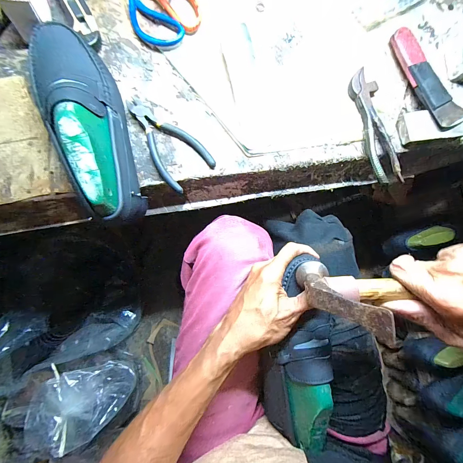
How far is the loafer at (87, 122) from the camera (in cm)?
31.1
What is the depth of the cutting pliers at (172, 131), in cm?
36.4
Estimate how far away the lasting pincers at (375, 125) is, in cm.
39.6
